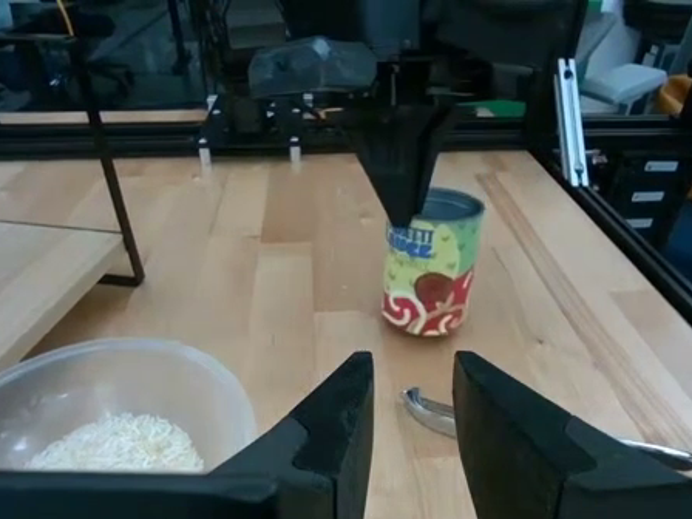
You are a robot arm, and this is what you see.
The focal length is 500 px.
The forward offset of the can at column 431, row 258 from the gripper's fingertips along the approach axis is 0.199 meters.
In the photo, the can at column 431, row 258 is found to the right of the gripper.
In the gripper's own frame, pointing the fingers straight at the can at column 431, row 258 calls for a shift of 0.030 meters to the right and 0.035 meters down.
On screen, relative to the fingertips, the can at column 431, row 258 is higher.
